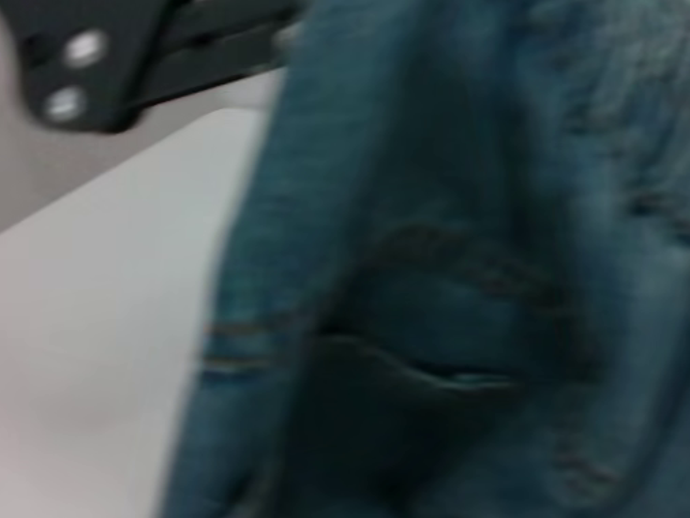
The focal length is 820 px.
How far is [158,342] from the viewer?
0.52 m

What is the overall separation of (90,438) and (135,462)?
0.143 feet

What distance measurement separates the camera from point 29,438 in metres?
0.48

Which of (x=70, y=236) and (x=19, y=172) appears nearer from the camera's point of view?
(x=70, y=236)

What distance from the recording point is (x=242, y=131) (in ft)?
2.60

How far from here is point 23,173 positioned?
937 mm

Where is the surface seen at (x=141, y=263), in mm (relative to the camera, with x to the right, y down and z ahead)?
(-149, 3, 617)

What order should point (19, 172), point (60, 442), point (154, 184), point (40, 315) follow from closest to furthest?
point (60, 442) → point (40, 315) → point (154, 184) → point (19, 172)

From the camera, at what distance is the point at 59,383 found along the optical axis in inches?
20.27

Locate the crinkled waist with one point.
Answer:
(677, 60)

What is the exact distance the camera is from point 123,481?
16.42 inches

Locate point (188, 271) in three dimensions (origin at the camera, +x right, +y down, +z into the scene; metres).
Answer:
(-0.108, 0.009, 0.582)

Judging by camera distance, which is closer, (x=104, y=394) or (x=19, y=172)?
(x=104, y=394)

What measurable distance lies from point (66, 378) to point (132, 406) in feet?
0.24

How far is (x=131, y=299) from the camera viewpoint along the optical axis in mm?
576

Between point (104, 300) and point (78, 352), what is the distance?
0.06 meters

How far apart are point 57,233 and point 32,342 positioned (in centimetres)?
17.1

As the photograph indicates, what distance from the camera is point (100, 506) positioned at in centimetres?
40.7
